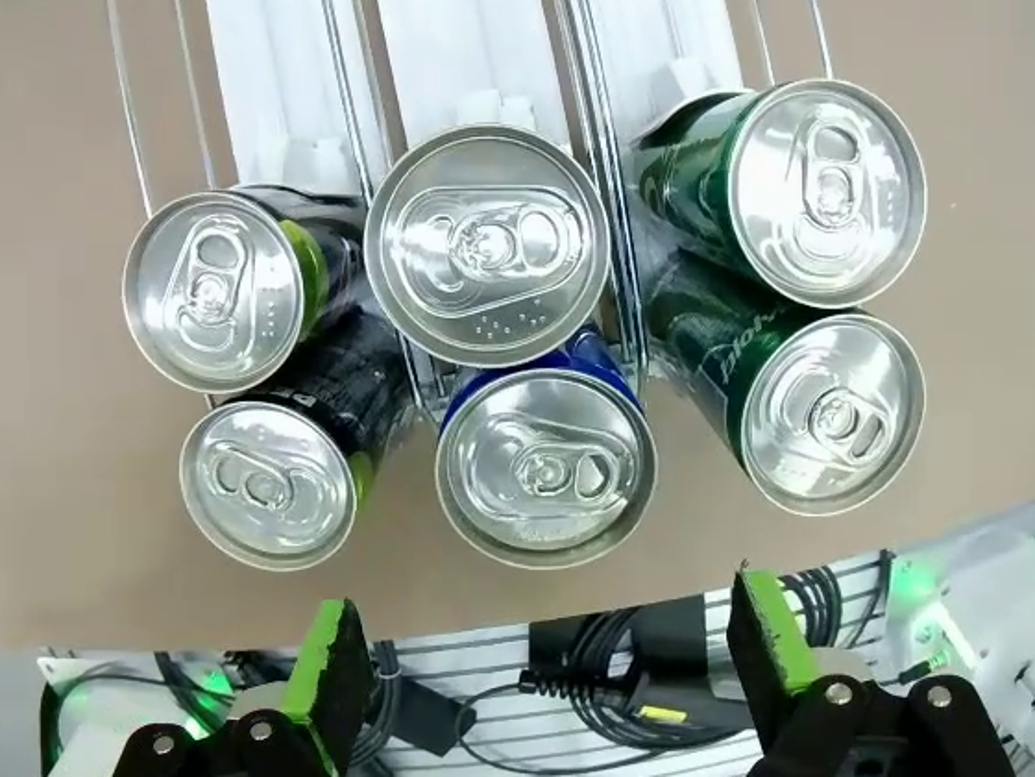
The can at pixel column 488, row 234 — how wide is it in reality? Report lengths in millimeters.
roughly 51mm
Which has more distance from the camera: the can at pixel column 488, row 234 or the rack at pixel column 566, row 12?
I'd go with the rack.
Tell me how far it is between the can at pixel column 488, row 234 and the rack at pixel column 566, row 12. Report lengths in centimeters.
About 16.2cm.
